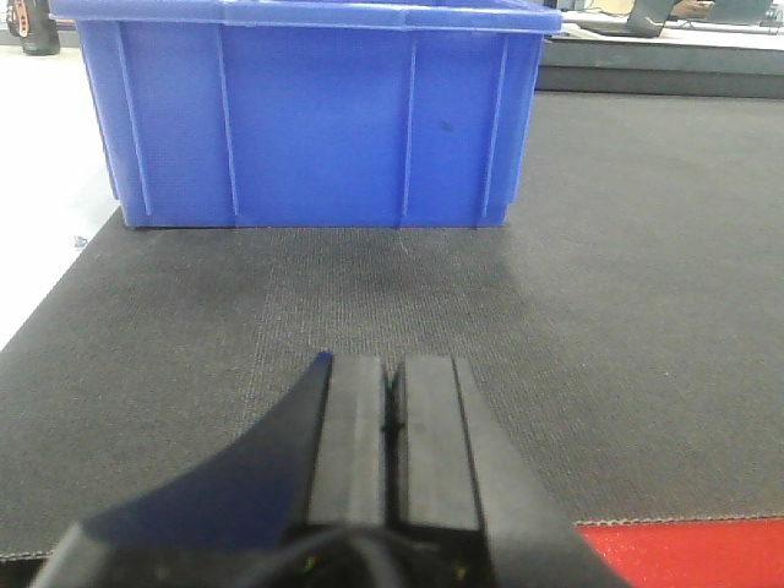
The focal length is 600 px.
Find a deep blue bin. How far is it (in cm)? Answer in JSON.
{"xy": [251, 113], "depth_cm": 44.9}
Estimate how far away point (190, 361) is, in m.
0.332
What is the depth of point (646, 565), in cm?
23.4
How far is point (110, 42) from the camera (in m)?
0.420
